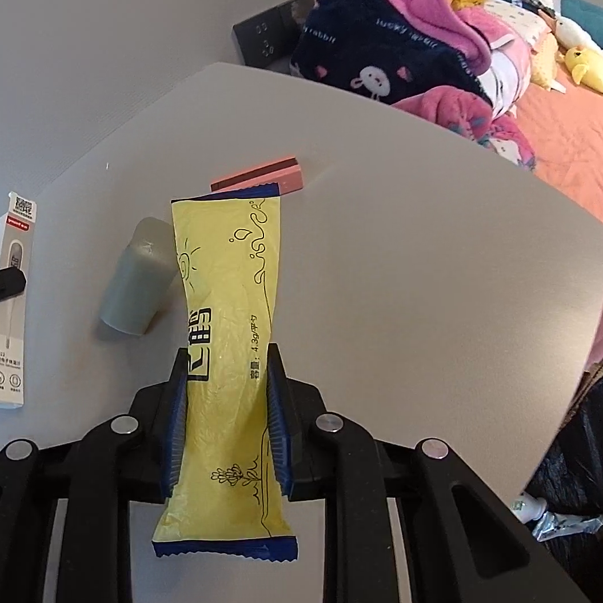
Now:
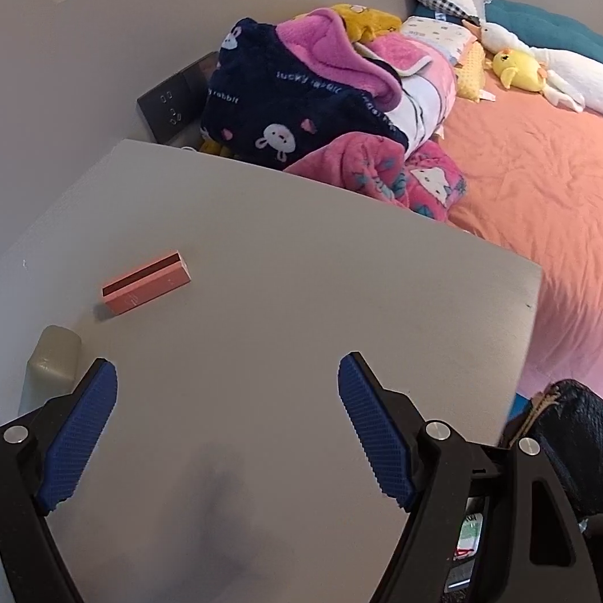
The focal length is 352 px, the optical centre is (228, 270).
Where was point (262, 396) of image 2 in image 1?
[380, 302]
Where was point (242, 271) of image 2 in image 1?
[356, 185]
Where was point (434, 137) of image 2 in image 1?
[509, 113]
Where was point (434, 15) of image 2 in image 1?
[511, 0]
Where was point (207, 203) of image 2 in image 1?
[315, 122]
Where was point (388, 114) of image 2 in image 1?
[479, 77]
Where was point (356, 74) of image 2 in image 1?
[452, 34]
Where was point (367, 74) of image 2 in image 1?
[462, 36]
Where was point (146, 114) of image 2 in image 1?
[240, 41]
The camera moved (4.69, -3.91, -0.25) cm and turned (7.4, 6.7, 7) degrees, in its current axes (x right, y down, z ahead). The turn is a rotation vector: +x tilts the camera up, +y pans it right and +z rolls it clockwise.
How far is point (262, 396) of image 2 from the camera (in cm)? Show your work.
In image 1: (380, 302)
Lens distortion: too large to triangulate
Depth: about 19.2 cm
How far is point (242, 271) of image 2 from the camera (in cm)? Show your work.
In image 1: (356, 185)
Lens distortion: too large to triangulate
Depth: about 25.1 cm
